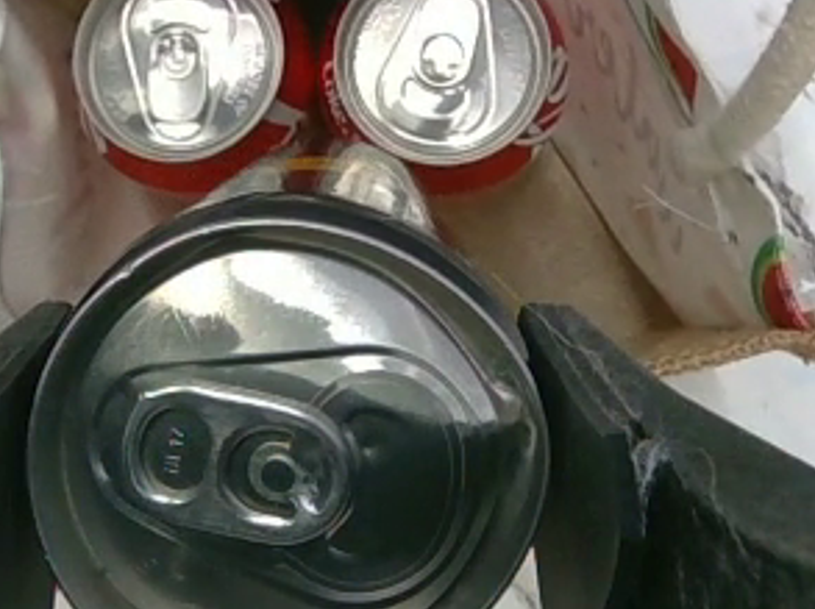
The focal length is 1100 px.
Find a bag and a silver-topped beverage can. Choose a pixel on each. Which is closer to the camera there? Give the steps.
Bag: at (641, 223), depth ≈ 33.4 cm
Silver-topped beverage can: at (196, 68), depth ≈ 27.5 cm
Depths: 27.5 < 33.4
Closer to the camera: silver-topped beverage can
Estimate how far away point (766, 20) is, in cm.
38.2
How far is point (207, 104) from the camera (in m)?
0.27
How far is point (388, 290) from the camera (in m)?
0.12
